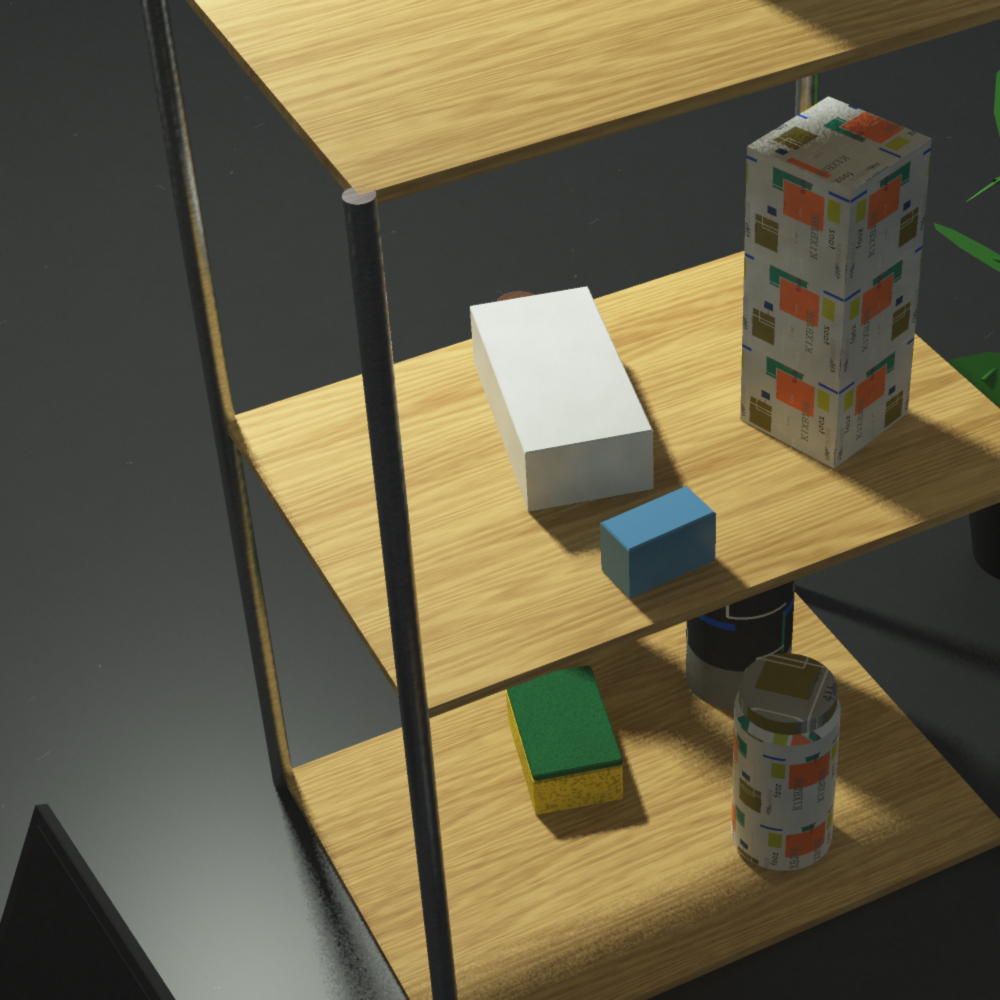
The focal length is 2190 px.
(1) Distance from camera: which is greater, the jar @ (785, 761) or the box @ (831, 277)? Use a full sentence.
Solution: Between the box @ (831, 277) and the jar @ (785, 761), the one that lies farther from the camera is the jar.
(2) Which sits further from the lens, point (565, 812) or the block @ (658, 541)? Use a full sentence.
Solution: Given the block @ (658, 541) and point (565, 812), the farther one from the lens is point (565, 812).
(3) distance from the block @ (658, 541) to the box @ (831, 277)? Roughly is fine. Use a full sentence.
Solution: From the block @ (658, 541) to the box @ (831, 277) it is 17 cm.
